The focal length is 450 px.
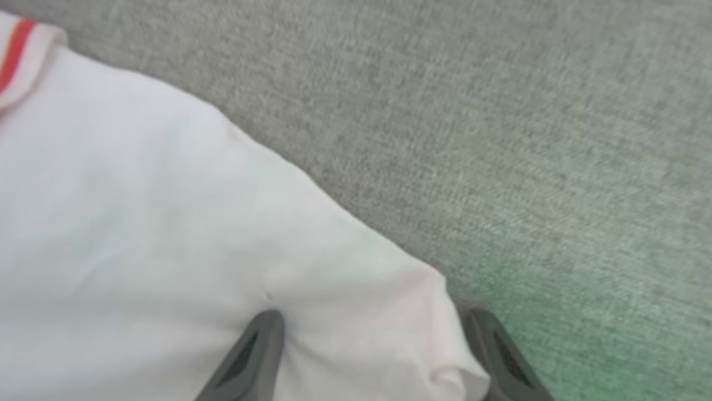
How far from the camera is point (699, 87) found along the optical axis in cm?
9.8

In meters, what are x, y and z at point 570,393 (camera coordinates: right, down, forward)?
(0.042, 0.038, 0.085)

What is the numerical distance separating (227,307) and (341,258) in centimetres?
2.5

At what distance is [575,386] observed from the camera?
0.279ft

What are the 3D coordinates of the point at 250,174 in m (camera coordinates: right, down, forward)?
(-0.020, -0.005, 0.089)

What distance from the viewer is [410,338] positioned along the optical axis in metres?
0.083

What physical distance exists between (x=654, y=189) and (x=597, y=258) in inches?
0.76

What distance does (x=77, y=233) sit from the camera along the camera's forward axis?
8.8cm

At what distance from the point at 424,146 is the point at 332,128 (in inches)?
0.76

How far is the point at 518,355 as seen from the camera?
0.079m

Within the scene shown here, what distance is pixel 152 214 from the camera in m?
0.088

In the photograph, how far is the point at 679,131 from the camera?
0.313ft

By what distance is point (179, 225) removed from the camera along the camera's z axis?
0.289 ft

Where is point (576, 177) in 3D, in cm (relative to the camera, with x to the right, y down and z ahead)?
(4.5, -0.5, 9.4)

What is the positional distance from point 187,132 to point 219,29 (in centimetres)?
2.6

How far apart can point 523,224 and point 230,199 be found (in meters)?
0.059

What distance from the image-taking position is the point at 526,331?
8.8 centimetres

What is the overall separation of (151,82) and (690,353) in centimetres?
12.2
